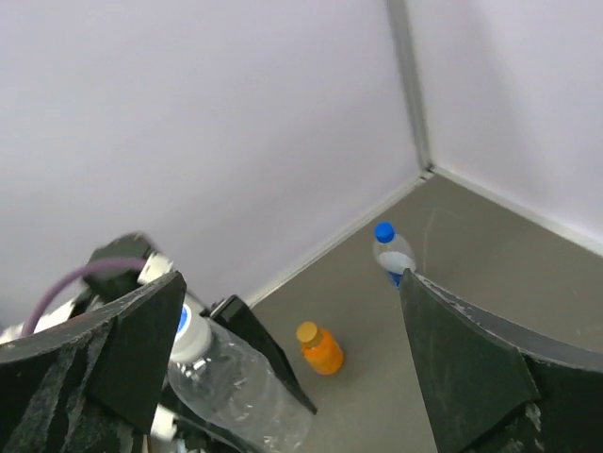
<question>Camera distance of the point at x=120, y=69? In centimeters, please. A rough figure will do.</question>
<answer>around 59 centimeters</answer>
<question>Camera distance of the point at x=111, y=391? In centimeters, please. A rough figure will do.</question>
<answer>around 9 centimeters</answer>
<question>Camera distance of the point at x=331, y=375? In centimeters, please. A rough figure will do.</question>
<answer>around 69 centimeters</answer>
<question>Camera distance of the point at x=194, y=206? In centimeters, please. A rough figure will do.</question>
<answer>around 77 centimeters</answer>
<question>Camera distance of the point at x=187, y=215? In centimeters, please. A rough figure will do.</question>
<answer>around 78 centimeters</answer>
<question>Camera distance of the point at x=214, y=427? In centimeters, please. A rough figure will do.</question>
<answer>around 31 centimeters</answer>
